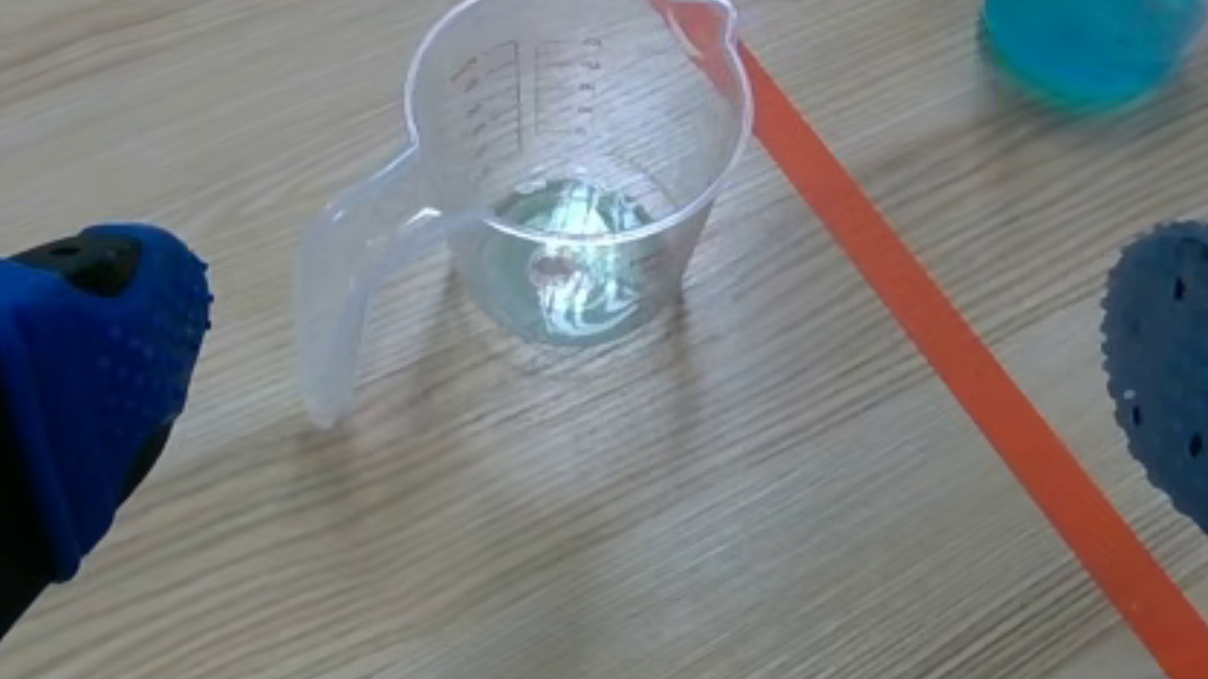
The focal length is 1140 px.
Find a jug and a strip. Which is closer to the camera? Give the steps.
Jug: at (579, 96), depth: about 36.5 cm
Strip: at (1177, 637), depth: about 31.7 cm
Depths: 31.7 < 36.5
Closer: strip
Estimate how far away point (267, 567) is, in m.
0.324
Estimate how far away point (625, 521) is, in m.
0.333
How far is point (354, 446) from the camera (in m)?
0.344
